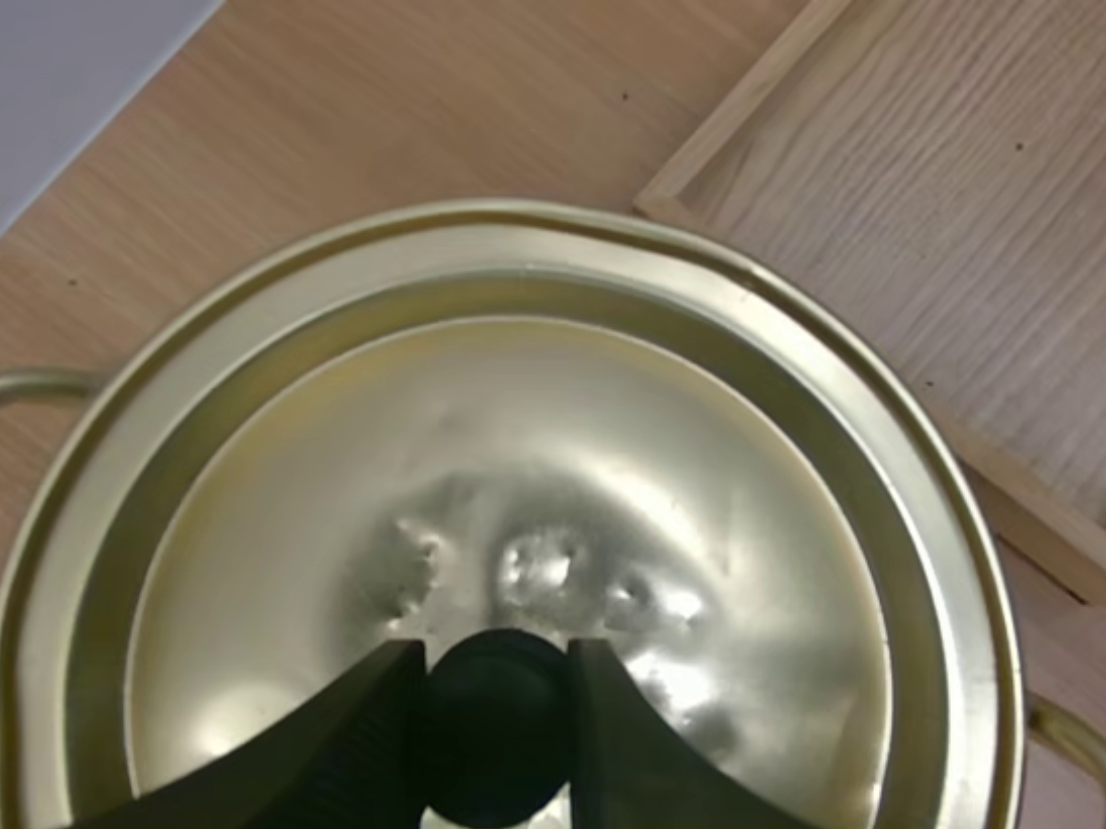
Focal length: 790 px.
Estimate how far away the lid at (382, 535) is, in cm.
13.3
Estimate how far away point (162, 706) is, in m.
0.14
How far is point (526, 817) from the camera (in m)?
0.12
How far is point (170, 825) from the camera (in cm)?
6.8
